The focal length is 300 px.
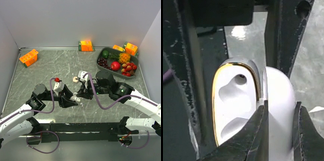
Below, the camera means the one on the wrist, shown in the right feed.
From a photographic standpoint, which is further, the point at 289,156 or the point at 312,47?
the point at 312,47

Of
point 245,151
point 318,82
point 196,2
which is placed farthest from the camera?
point 318,82

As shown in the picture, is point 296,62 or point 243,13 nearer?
point 243,13

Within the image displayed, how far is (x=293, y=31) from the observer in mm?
148

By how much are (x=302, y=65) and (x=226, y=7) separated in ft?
0.89

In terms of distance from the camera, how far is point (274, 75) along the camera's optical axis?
139 millimetres

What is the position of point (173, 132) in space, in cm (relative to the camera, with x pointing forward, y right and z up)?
(45.2, -10.0, -7.6)

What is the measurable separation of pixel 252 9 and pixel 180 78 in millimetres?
63

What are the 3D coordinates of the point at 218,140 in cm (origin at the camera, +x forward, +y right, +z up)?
(15.7, -1.2, -3.1)

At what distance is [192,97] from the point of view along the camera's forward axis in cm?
16.1

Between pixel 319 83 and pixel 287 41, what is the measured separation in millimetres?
283

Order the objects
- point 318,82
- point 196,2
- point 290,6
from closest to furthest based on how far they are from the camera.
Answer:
point 290,6 → point 196,2 → point 318,82

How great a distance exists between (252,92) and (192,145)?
0.31 metres

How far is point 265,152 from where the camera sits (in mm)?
113

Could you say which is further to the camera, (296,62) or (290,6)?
(296,62)

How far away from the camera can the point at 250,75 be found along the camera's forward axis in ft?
0.48

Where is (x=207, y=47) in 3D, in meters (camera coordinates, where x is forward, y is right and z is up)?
(0.474, -0.054, 0.051)

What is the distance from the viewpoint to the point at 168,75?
466mm

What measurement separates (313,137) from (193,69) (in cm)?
8.0

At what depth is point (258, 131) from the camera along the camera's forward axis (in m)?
0.11

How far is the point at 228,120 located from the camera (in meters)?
0.15

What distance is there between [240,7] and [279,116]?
7.9 cm

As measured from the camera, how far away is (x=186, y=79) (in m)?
0.16
